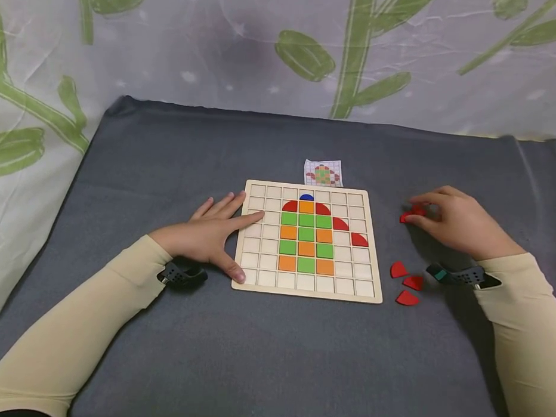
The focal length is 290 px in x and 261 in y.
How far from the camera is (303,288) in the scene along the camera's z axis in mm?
440

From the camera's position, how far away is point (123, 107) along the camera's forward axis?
60.5 centimetres

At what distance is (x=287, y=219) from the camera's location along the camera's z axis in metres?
0.499

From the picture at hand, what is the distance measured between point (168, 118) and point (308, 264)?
0.447 m

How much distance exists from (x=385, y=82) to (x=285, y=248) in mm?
374

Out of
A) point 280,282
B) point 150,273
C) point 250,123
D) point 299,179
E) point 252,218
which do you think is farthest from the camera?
point 250,123

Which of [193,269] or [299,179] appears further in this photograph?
[299,179]

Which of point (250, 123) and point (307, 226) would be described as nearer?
point (307, 226)

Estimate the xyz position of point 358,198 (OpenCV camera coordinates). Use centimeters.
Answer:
(14.4, -2.0, 54.6)

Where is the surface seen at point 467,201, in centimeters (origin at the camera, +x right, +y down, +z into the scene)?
(27.3, -1.1, 45.3)

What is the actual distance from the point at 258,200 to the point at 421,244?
278 millimetres

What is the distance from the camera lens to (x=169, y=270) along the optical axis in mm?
377

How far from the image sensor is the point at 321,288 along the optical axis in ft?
1.455

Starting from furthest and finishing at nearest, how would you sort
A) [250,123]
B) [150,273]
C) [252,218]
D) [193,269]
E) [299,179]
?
[250,123], [299,179], [252,218], [193,269], [150,273]

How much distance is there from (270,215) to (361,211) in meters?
0.162

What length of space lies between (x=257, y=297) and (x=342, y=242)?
0.561ft

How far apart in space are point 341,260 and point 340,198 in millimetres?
133

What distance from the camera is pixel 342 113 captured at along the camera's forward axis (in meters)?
0.621

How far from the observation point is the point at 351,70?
515 mm

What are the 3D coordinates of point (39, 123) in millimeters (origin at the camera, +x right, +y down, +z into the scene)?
(-319, -127, 357)

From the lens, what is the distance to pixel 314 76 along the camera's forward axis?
52.3 cm

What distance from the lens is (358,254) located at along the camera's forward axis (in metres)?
0.483

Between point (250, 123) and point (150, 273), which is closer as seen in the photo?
point (150, 273)
